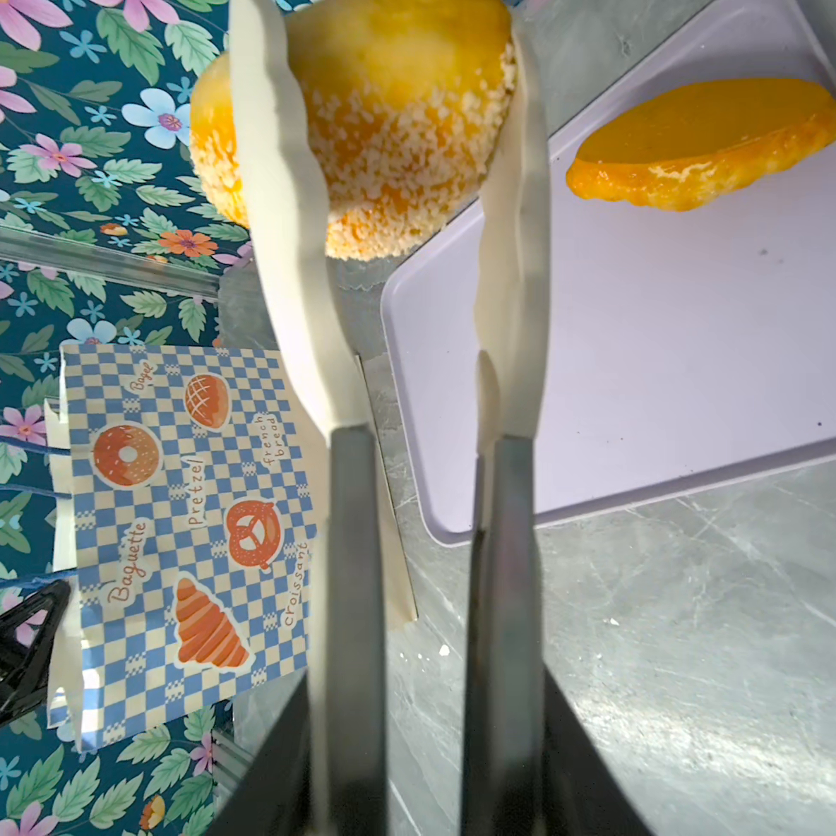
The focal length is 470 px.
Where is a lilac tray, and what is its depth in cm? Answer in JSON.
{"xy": [767, 337], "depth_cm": 28.2}
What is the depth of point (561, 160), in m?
0.382
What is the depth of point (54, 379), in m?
0.732
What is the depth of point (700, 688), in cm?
30.1
